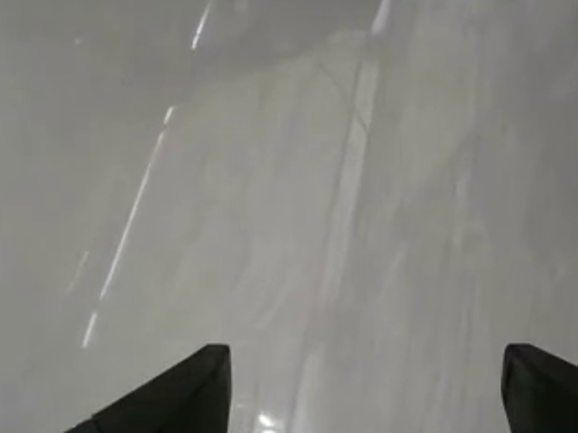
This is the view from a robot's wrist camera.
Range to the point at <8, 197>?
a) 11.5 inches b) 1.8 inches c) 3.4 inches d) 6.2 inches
a) 11.5 inches

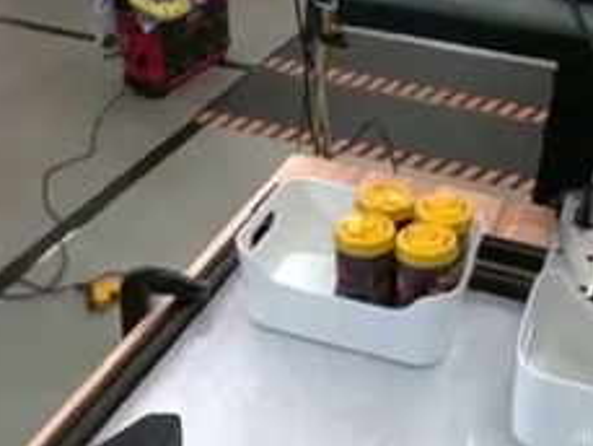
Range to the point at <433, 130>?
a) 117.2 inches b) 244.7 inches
a) 117.2 inches

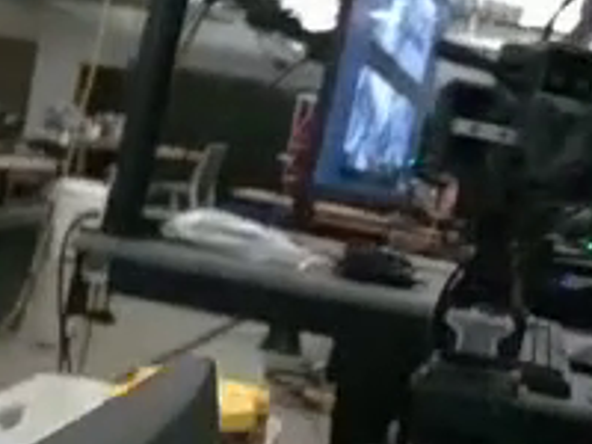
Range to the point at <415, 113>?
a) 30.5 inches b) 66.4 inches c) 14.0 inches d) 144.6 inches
b) 66.4 inches

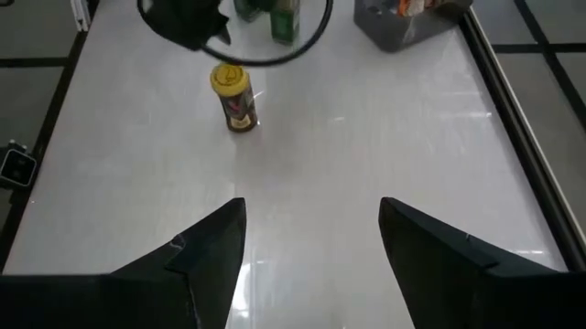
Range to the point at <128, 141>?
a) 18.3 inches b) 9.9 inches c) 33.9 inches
a) 18.3 inches

